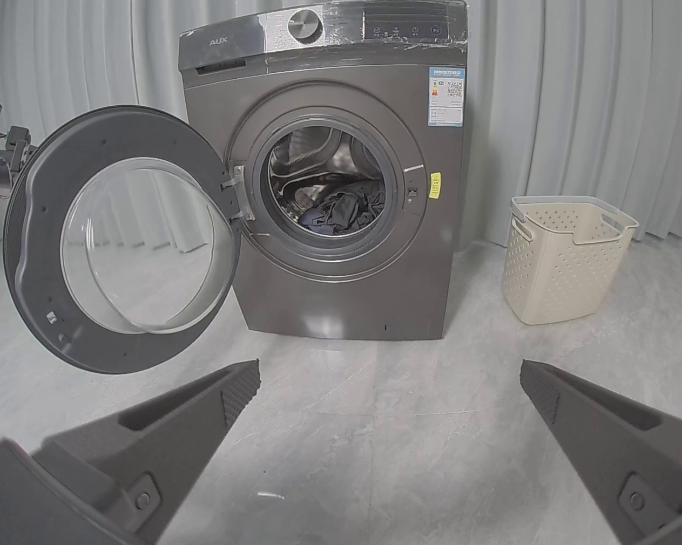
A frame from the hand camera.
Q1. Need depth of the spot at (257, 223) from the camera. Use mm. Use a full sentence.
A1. From the lens, the spot at (257, 223) is about 669 millimetres away.

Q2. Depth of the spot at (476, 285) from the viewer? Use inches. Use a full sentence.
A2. The spot at (476, 285) has a depth from the camera of 38.9 inches.

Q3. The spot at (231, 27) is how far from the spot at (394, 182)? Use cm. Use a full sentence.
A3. distance from the spot at (394, 182) to the spot at (231, 27) is roughly 46.2 centimetres

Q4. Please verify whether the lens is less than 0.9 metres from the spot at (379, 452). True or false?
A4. true

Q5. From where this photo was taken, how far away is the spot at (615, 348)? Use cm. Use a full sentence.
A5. From where the picture was taken, the spot at (615, 348) is about 61.9 centimetres away.

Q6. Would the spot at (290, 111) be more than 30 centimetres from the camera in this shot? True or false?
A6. true

